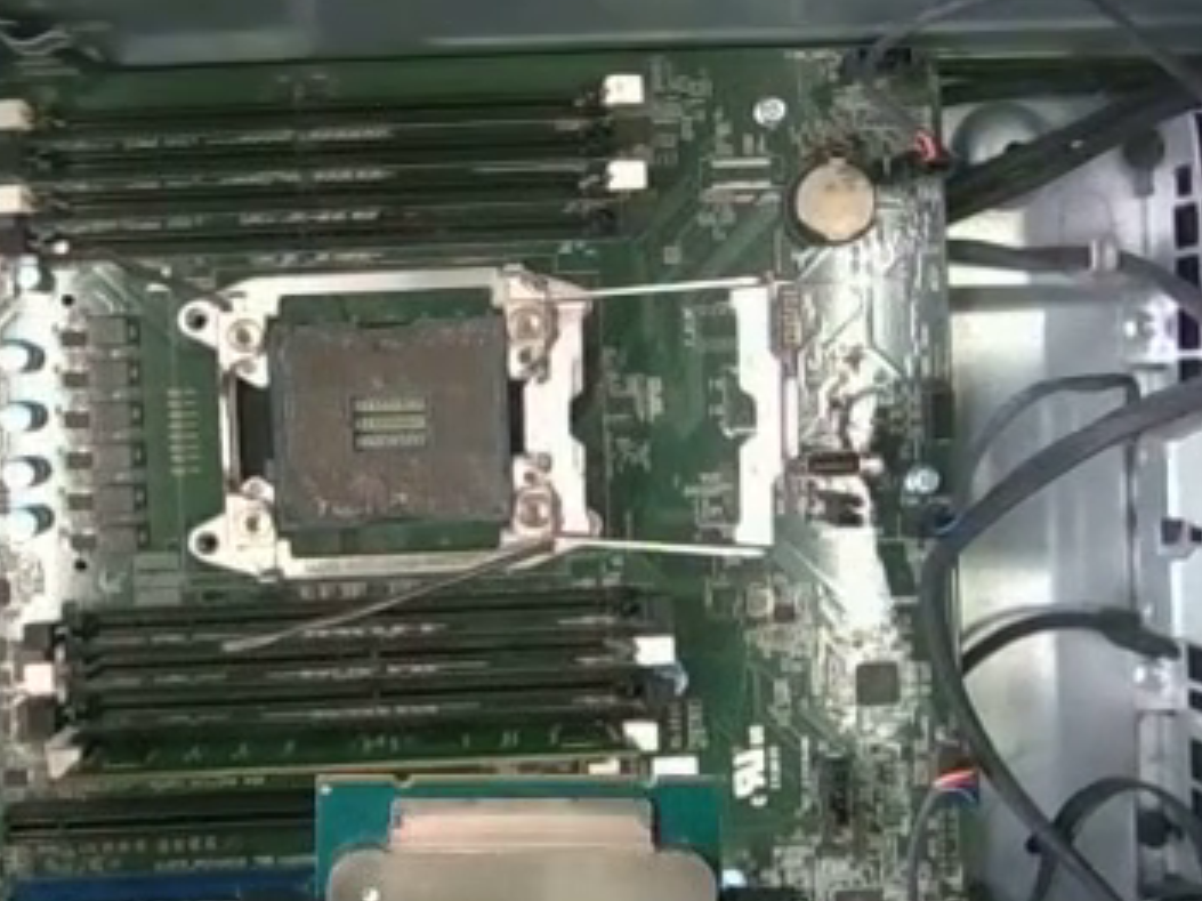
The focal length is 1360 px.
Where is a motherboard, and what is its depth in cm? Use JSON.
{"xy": [255, 429], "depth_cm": 34.2}
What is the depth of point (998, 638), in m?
0.352
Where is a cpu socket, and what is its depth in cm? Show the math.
Position in the image: (398, 440)
Edge pixels: (222, 430), (571, 414)
Span in pixels = √((571 − 222)² + (430 − 414)²) = 349 px
Physical span ≈ 8.7 cm
Distance = focal length × physical span / span in pixels = 1360 × 8.7 / 349 = 33.9 cm
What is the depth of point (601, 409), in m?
0.346
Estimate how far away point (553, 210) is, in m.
0.342
